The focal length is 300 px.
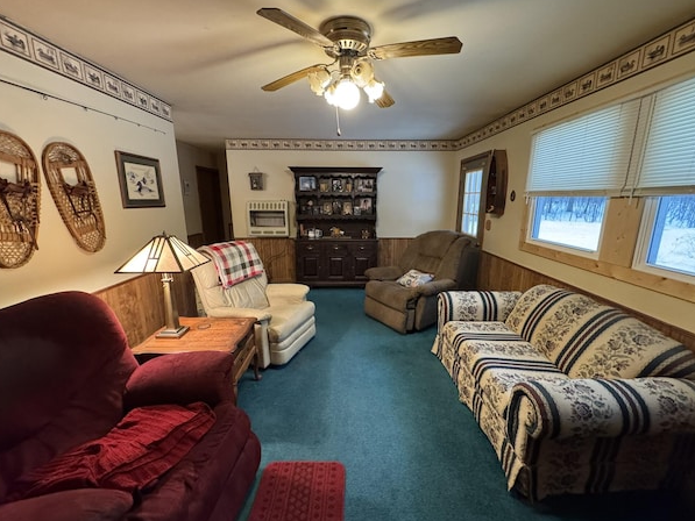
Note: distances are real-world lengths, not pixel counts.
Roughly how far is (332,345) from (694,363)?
2.40 metres

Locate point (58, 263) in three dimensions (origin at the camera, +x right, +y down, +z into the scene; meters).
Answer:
(-1.59, 0.02, 1.73)

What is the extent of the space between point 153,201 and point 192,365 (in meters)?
1.72

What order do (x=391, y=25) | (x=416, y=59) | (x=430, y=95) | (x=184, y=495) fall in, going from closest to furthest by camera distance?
(x=184, y=495), (x=391, y=25), (x=416, y=59), (x=430, y=95)

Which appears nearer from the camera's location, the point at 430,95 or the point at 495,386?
the point at 495,386

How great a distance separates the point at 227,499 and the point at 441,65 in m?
2.61

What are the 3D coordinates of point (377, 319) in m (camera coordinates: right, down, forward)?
(0.36, 0.69, 3.51)

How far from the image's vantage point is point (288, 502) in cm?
141

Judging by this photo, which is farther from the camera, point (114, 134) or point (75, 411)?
point (114, 134)

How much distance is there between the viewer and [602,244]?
194cm

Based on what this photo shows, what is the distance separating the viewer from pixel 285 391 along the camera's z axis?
2256 mm

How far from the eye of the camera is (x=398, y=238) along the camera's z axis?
503 cm

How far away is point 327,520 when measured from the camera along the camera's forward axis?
4.38 ft

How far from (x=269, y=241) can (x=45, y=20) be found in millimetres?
3495

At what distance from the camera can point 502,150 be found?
324 cm

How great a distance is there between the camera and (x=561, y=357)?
1.80m

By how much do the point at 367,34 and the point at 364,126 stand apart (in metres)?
2.29

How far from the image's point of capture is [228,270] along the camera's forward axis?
2.67 m

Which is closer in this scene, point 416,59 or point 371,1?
point 371,1

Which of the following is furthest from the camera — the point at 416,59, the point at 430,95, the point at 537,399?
the point at 430,95

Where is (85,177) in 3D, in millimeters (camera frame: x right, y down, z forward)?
(-1615, -513, 1938)

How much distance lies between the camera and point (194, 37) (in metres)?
1.67

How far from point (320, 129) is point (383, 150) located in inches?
46.2
